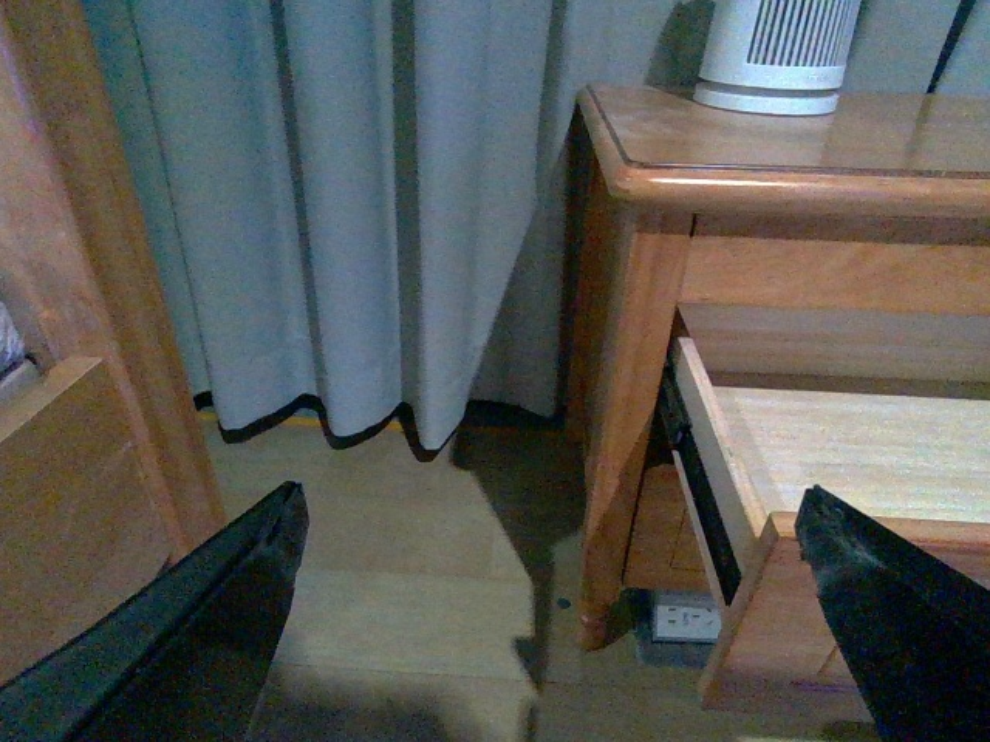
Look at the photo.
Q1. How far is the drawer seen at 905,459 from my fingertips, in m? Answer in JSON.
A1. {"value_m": 0.377}

